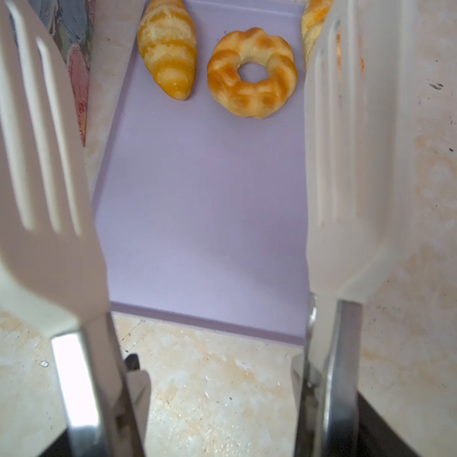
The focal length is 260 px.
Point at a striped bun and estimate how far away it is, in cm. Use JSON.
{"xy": [168, 48], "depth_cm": 27.7}
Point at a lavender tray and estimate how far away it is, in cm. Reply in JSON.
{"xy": [199, 198], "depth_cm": 28.1}
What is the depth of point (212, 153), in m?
0.29
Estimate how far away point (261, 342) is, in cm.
25.4
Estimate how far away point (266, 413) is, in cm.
24.2
